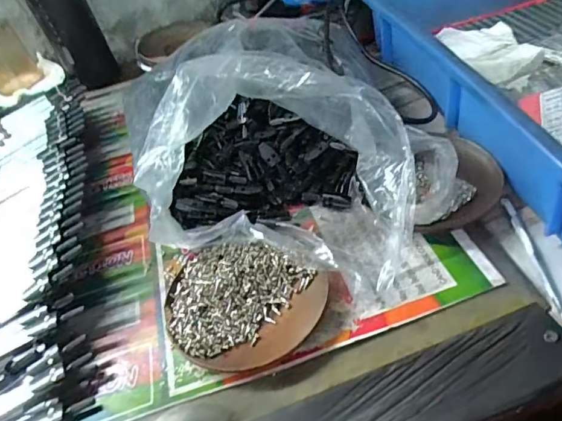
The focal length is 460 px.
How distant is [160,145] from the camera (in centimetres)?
32.7

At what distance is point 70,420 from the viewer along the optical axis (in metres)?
0.29

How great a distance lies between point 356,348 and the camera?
0.977 feet

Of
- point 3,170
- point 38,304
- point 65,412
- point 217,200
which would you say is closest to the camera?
point 65,412

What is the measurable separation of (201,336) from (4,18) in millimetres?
506

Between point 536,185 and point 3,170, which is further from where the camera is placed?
point 3,170

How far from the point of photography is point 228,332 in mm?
310

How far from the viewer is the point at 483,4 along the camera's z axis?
0.56 meters

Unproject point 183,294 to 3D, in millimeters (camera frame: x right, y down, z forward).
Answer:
(-69, 60, 328)

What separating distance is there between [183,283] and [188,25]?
455 mm

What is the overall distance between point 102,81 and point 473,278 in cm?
53.5

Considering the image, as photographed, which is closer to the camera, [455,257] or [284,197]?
[455,257]

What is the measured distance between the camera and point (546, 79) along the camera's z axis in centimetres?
41.9

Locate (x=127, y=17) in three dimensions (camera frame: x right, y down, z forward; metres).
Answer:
(-0.207, -0.260, 0.626)

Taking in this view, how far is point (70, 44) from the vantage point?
581 millimetres

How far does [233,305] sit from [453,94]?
0.873 ft

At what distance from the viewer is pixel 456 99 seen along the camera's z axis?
40.6 cm

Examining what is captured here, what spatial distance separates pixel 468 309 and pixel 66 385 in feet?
0.89

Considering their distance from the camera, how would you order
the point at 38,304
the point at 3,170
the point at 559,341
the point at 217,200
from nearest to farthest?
the point at 559,341
the point at 38,304
the point at 217,200
the point at 3,170

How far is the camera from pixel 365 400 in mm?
264

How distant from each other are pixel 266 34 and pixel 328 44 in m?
0.07

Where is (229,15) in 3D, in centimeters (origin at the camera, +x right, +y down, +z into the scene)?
(-7.0, -26.3, 62.1)

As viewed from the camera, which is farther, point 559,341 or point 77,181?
point 77,181
